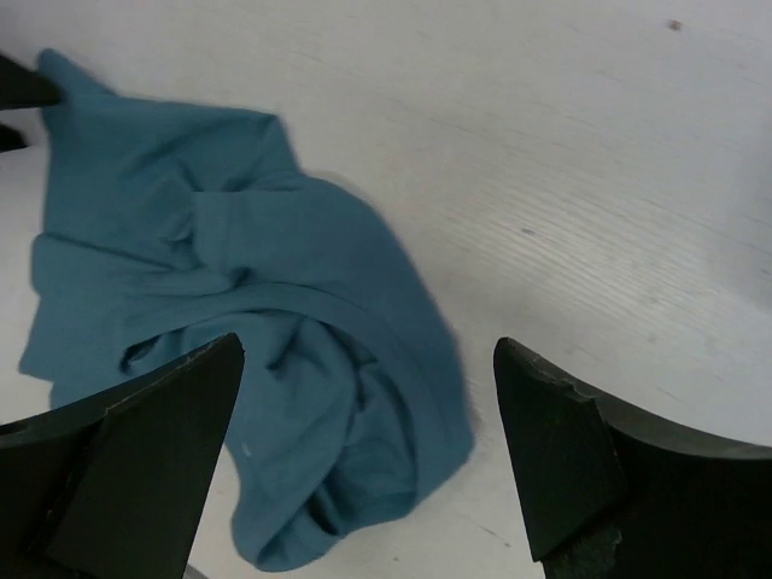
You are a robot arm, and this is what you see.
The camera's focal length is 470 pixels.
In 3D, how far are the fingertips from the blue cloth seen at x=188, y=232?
The fingertips are 259 mm from the blue cloth seen at x=188, y=232.
